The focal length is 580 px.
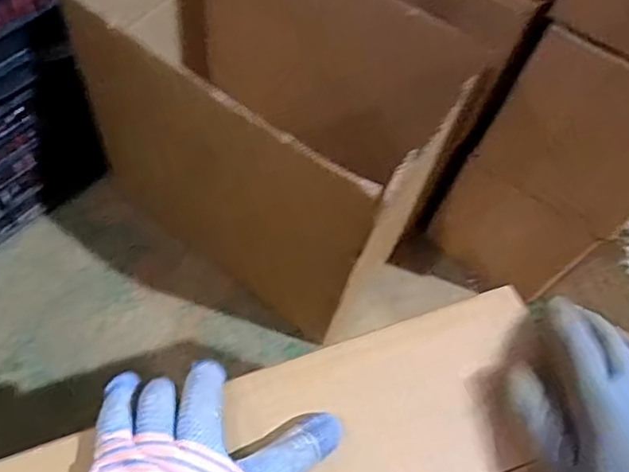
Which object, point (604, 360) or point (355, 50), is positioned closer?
point (604, 360)

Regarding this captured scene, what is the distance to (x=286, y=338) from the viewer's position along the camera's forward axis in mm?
685

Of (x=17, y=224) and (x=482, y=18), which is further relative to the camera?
(x=17, y=224)

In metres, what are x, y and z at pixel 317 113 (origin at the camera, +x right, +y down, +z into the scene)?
(0.003, -0.160, 0.745)

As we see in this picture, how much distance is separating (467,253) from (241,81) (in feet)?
1.220

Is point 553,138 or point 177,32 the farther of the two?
point 177,32

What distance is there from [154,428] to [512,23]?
1.402ft

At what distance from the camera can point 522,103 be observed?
548 mm

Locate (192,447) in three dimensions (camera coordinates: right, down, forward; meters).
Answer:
(-0.061, 0.105, 0.288)

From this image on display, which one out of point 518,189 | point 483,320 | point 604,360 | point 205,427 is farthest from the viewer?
point 518,189

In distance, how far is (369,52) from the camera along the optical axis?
622mm

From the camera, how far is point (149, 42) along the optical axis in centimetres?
64.9

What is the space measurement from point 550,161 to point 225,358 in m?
0.409

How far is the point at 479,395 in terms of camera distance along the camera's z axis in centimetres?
35.1

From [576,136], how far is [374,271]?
11.77 inches

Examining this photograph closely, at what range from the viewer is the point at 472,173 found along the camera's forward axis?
25.40 inches

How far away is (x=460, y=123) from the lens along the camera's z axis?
24.12 inches

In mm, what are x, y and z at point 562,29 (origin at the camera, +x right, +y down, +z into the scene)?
(197, -165, 473)

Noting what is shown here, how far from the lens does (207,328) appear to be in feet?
2.285

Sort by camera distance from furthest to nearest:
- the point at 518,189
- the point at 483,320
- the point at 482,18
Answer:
the point at 518,189
the point at 482,18
the point at 483,320

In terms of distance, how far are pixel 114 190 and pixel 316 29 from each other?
34.1cm

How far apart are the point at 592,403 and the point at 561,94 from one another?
293 millimetres

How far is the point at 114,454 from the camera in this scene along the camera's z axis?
279mm
